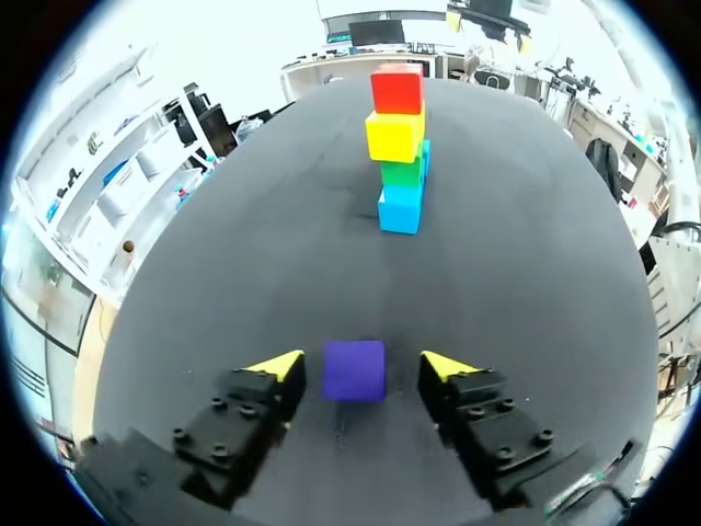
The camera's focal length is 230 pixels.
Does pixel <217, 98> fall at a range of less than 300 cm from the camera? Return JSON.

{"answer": true}

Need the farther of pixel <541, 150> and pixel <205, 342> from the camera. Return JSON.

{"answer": "pixel <541, 150>"}

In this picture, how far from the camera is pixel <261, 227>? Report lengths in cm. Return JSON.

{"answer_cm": 21.3}

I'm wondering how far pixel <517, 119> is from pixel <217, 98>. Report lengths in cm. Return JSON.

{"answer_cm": 236.9}

